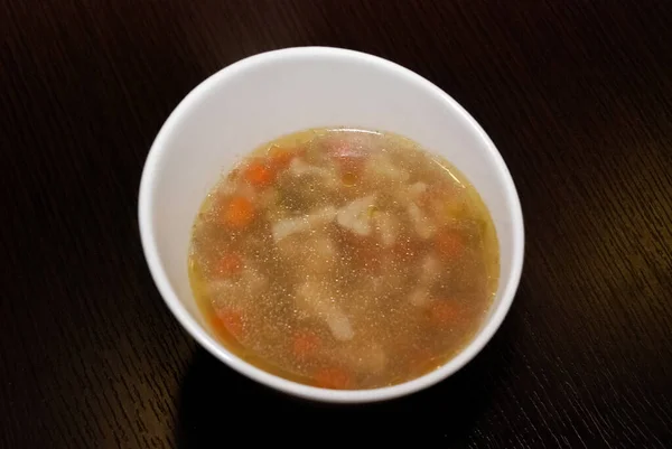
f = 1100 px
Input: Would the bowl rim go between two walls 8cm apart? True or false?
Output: false
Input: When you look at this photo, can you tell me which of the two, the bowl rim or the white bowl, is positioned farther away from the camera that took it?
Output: the white bowl
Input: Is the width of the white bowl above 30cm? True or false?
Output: false
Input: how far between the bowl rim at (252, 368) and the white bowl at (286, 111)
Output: 11.3cm
